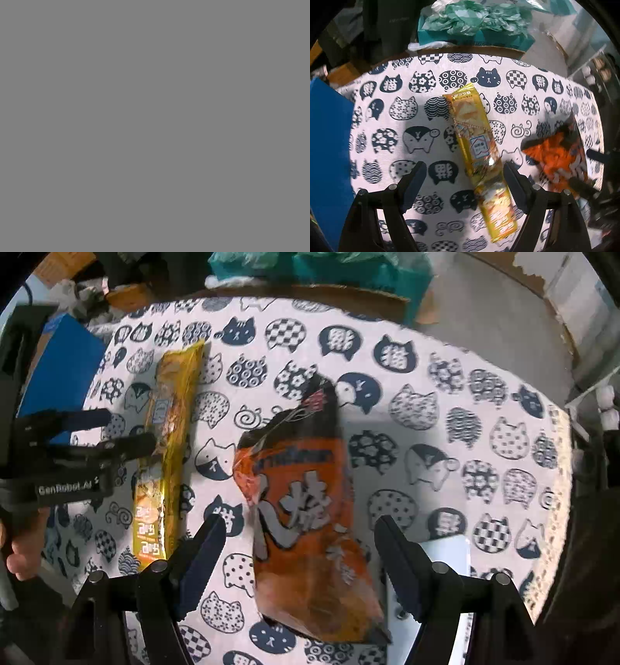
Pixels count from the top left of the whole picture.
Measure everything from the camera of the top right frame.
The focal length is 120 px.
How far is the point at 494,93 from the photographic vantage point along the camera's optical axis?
0.17m

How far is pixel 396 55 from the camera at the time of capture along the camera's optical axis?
23.7 centimetres

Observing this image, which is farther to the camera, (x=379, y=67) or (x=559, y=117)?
(x=559, y=117)

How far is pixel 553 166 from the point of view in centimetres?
12.5

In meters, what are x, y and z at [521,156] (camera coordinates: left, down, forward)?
(-0.089, 0.040, 0.167)

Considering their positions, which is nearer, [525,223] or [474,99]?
[525,223]

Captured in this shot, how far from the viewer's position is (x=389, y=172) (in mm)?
128

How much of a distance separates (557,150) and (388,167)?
228mm

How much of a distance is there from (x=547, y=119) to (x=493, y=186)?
0.525 ft

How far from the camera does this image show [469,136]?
130 mm

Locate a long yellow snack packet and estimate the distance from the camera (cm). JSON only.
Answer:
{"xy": [480, 147], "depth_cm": 13.0}

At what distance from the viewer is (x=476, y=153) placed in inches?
5.05

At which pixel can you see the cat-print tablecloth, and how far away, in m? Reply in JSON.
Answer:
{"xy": [402, 120], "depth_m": 0.146}

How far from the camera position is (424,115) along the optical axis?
0.507 feet

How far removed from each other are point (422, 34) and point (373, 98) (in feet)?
0.63

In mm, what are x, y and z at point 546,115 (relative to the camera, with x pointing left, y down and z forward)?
(-153, -27, 181)

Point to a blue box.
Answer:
(327, 155)

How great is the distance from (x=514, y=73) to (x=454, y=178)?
0.626 feet

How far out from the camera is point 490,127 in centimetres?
13.5

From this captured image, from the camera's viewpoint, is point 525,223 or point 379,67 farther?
point 379,67
